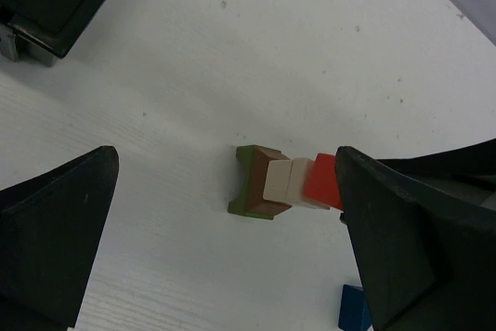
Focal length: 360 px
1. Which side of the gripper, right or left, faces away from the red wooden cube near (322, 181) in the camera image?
left
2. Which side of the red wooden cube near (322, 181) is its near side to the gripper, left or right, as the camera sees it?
left
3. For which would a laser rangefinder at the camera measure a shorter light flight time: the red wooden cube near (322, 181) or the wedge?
the red wooden cube
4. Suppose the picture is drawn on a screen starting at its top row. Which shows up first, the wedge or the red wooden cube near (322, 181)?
the red wooden cube
